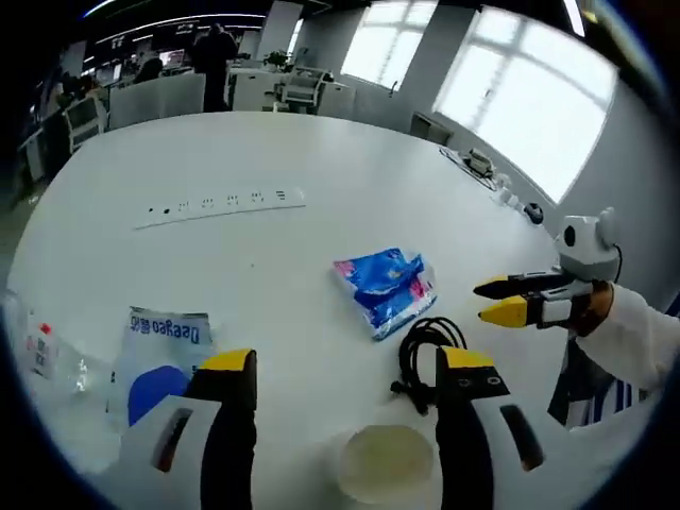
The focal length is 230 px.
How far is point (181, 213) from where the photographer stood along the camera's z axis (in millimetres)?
266

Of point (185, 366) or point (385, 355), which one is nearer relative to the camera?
point (185, 366)

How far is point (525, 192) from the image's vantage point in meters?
1.531

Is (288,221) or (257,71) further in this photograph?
(257,71)

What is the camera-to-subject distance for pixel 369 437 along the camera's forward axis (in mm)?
106

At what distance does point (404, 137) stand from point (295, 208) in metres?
0.912

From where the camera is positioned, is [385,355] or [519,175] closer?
[385,355]

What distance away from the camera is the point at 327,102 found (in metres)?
2.622

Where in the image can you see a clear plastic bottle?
(48, 361)

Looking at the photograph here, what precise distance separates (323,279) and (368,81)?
376.4cm

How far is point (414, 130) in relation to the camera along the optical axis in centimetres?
183.5

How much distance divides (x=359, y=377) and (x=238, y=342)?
0.127 m

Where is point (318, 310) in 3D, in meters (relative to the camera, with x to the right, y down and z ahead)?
(-0.032, 0.065, 0.246)

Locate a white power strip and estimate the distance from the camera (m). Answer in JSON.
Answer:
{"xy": [223, 202], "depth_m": 0.308}

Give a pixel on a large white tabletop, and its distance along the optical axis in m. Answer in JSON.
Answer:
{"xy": [351, 159], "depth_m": 0.558}

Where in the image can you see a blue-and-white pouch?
(162, 356)

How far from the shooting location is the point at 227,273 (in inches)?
9.29

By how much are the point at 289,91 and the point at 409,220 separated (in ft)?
9.630

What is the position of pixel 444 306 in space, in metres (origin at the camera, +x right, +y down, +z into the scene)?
(0.149, 0.082, 0.312)

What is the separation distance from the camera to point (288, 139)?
1.777 ft

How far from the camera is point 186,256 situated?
22.7 centimetres
